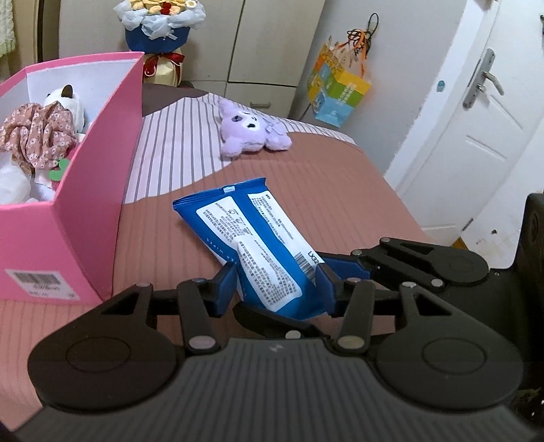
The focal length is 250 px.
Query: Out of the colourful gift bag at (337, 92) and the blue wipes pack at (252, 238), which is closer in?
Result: the blue wipes pack
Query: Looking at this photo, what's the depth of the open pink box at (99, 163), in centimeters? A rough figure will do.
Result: 14 cm
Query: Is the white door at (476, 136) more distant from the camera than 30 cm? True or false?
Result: true
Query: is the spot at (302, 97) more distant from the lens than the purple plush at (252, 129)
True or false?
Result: true
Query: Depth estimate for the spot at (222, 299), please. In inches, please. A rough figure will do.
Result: 4 in
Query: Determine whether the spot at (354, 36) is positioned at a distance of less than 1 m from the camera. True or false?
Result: true
